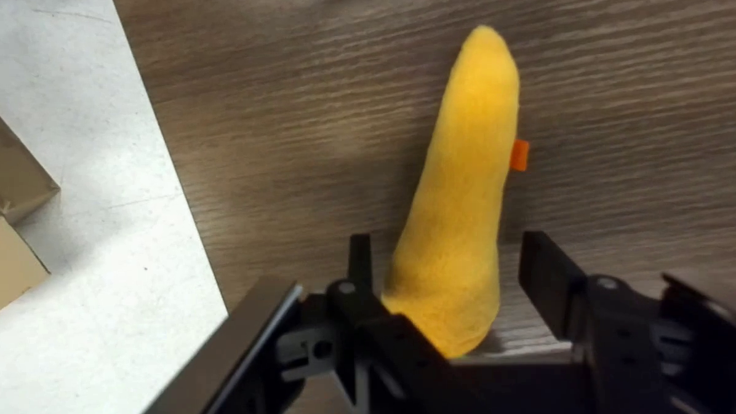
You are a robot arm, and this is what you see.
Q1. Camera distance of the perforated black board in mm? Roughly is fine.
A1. This image doesn't seem to have a perforated black board in it.

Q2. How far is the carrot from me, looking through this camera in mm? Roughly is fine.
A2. I'd estimate 140 mm.

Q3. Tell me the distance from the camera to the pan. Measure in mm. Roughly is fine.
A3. I can't tell, because I don't see any pan.

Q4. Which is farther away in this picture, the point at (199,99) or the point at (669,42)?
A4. My answer is the point at (199,99).

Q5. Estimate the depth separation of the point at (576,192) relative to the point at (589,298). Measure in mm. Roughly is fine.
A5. The gap is 47 mm.

